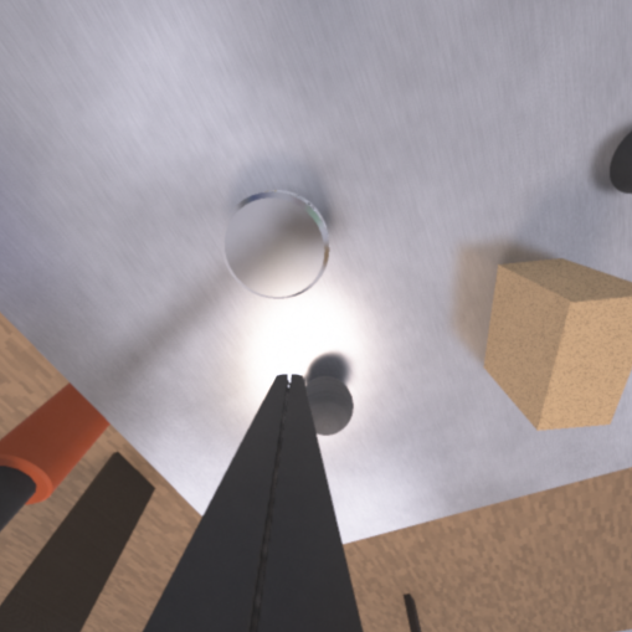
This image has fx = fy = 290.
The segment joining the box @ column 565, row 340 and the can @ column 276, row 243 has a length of 216 mm.
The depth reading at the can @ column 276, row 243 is 222 mm.
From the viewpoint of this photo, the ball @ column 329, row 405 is 273 mm away.
